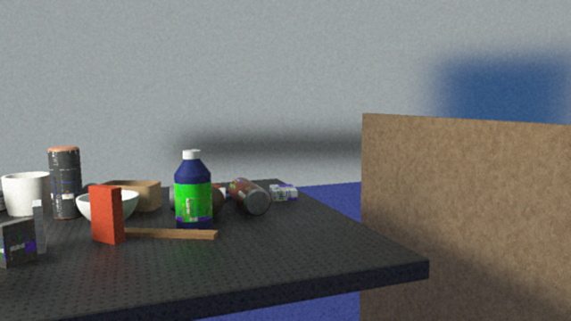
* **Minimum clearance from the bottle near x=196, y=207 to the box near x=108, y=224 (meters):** 0.094
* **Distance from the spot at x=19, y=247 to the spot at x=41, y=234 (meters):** 0.041
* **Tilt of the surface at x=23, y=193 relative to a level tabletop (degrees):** 87
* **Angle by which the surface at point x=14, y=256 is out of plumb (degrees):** 0
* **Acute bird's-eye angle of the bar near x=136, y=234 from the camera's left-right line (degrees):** 8
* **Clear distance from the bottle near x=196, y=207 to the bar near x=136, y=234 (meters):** 0.017
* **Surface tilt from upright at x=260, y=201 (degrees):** 0
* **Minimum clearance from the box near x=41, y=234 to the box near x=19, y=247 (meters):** 0.009
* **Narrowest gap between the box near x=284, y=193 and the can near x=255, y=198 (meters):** 0.039
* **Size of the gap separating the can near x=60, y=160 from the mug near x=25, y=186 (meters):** 0.043
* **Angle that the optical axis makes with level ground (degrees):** 8
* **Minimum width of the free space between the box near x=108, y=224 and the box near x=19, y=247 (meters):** 0.090
